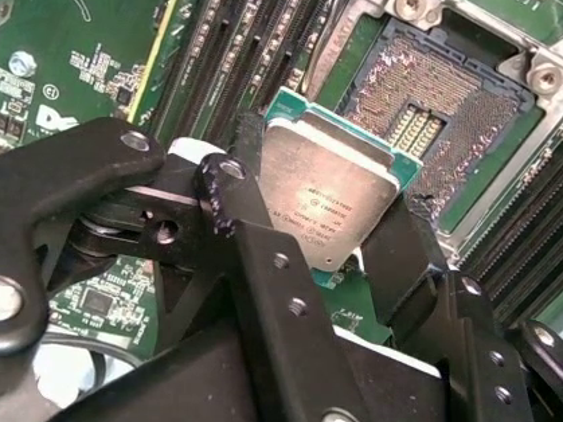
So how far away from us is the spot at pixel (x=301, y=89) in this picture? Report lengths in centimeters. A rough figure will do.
Approximately 16 cm.
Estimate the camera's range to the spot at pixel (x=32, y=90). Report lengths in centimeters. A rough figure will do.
Roughly 17 cm from the viewpoint.
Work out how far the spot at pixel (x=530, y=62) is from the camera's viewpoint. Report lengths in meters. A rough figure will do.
Looks like 0.16 m.
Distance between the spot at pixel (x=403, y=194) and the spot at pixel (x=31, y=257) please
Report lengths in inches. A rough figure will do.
Approximately 4 in.
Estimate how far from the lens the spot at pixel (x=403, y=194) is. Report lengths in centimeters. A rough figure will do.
The camera is 15 cm from the spot at pixel (x=403, y=194).
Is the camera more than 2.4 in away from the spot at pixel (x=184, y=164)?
Yes
